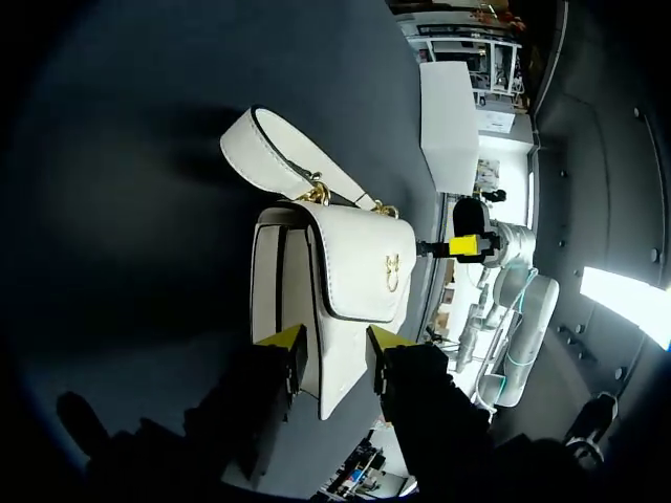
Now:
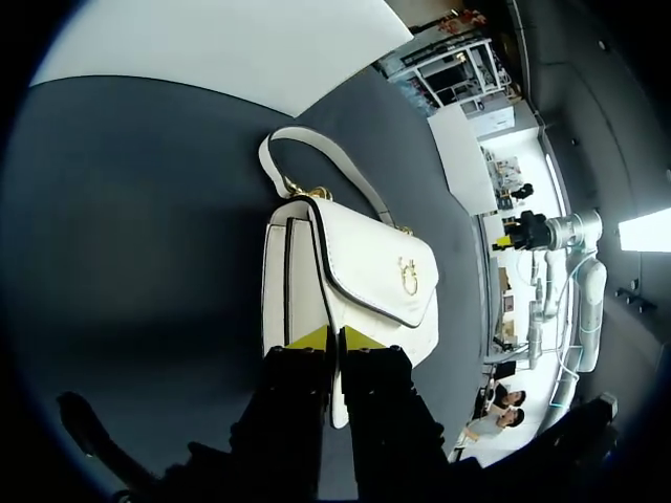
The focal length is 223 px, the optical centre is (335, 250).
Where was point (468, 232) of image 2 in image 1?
[428, 206]
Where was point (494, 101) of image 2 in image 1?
[497, 102]
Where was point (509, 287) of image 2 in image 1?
[452, 280]
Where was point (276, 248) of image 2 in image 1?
moved
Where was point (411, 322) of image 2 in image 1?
moved
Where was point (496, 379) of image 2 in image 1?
hidden
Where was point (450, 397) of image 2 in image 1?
[354, 408]
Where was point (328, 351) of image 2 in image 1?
on the gripper
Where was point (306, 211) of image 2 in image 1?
moved
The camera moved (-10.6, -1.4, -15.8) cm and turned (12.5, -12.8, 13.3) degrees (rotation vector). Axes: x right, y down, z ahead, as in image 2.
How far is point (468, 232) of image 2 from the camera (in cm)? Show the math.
Same point in image 1: (428, 206)
Lens distortion: too large to triangulate
Depth by eye ≈ 77.5 cm
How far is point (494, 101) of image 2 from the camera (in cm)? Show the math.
Same point in image 1: (497, 102)
Lens distortion: too large to triangulate
Depth by eye ≈ 270.9 cm
